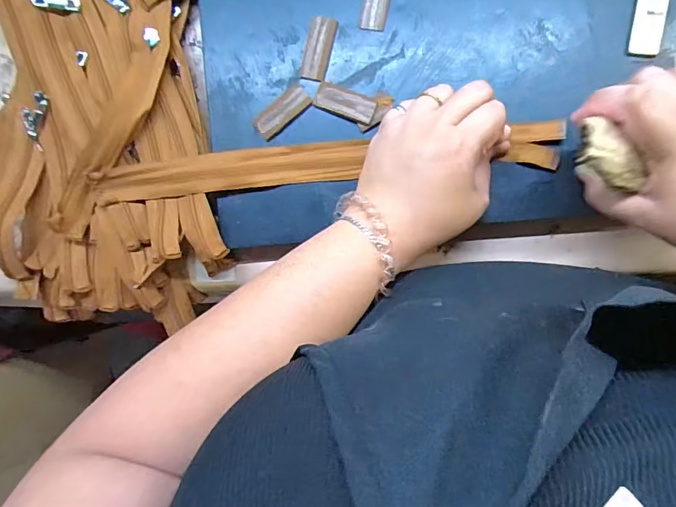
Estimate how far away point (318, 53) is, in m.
0.340
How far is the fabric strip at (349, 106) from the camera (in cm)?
33.9
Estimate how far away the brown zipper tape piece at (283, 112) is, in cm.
34.4
